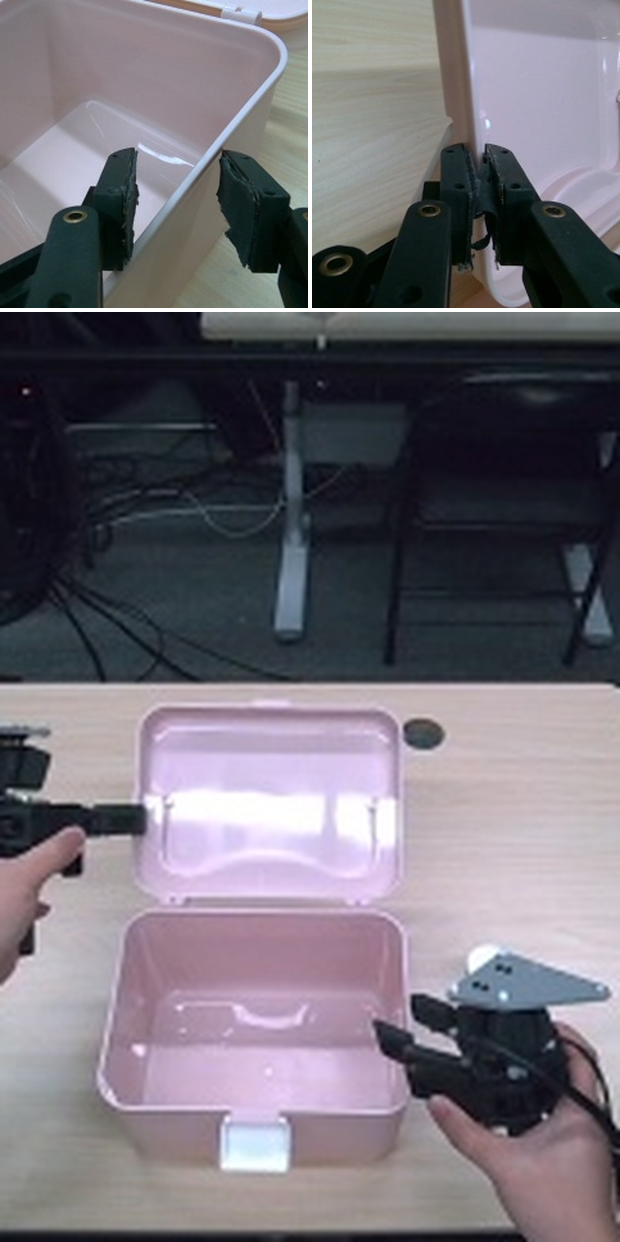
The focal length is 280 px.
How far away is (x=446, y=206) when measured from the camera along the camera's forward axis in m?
0.072

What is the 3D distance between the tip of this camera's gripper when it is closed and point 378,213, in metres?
0.153

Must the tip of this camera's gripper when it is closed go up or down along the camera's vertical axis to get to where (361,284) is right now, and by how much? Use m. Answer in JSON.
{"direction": "down", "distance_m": 0.024}

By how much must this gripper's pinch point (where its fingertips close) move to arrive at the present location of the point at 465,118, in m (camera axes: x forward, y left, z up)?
(0.006, 0.004, 0.017)

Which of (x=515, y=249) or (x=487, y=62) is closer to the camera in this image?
(x=515, y=249)

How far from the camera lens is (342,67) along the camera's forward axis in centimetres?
28.1

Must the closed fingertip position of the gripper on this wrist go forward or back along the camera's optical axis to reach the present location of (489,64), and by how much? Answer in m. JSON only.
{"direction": "forward", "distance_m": 0.063}

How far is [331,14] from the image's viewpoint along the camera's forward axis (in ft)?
1.001

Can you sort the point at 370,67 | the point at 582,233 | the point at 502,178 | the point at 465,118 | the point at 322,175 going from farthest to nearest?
1. the point at 370,67
2. the point at 322,175
3. the point at 465,118
4. the point at 502,178
5. the point at 582,233

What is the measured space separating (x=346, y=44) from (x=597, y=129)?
269mm

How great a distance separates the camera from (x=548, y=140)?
209 mm

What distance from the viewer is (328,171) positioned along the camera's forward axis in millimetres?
227

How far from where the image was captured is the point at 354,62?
29.2 cm

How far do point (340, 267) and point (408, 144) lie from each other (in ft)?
0.754

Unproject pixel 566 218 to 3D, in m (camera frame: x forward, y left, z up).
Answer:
(0.070, -0.025, -0.016)

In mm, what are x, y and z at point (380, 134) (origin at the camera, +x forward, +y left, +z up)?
(270, 84, 20)

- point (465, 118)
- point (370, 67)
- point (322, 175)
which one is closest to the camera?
point (465, 118)

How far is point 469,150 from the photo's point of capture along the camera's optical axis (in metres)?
0.120

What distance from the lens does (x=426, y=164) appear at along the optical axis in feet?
0.928

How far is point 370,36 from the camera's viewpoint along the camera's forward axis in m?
0.322

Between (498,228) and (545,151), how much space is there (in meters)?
0.134

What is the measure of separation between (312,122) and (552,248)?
23.9 cm

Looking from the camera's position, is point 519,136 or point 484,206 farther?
point 519,136

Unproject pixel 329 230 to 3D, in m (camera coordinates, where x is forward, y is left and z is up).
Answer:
(0.207, 0.105, -0.059)

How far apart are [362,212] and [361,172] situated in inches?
1.42

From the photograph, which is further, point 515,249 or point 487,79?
point 487,79
